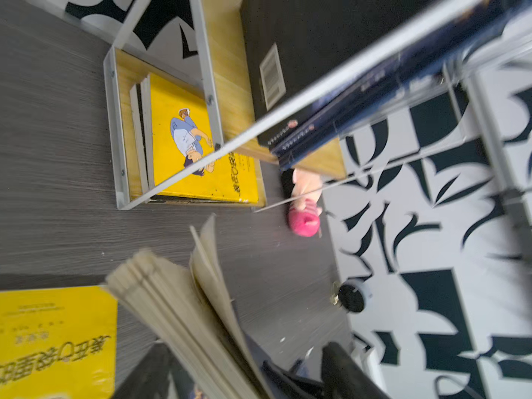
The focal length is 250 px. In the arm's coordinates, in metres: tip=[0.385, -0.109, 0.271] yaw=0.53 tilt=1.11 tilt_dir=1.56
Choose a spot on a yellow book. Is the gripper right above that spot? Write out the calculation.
Yellow book: at (11, 371)
Going straight down, the gripper lands at: (62, 344)
Error right in the picture ≈ -0.033 m
Error up in the picture ≈ -0.019 m
Picture right, in the arm's axes = (cos(yaw), sin(yaw)) = (cos(0.53), sin(0.53)) = (0.863, 0.506)
Picture up, in the arm's axes = (-sin(yaw), cos(yaw)) = (-0.506, 0.863)
Move = error right × picture right + error up × picture up = -0.033 × (0.863, 0.506) + (-0.019) × (-0.506, 0.863) = (-0.019, -0.033) m
Goal = tip + move = (0.385, -0.109) + (-0.019, -0.033) = (0.366, -0.142) m
Distance to move = √((-0.019)² + (-0.033)²) = 0.038 m
Lined up (within 0.02 m)? 0.038 ≥ 0.02, so no
